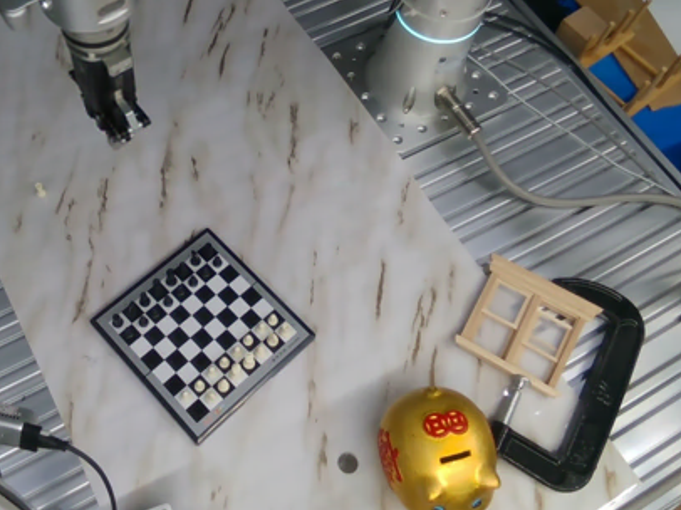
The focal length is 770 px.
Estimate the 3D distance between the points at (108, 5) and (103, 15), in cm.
1.2
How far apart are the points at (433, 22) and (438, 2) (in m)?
0.037
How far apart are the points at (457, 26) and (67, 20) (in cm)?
56.3
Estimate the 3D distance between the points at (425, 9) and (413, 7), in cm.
2.0
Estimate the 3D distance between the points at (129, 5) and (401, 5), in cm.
48.0
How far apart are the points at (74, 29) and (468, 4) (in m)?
0.545
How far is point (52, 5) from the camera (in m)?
0.725
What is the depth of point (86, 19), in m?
0.728
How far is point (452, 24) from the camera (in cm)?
104.7
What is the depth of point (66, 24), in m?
0.738
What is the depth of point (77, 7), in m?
0.714
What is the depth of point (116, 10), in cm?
73.4
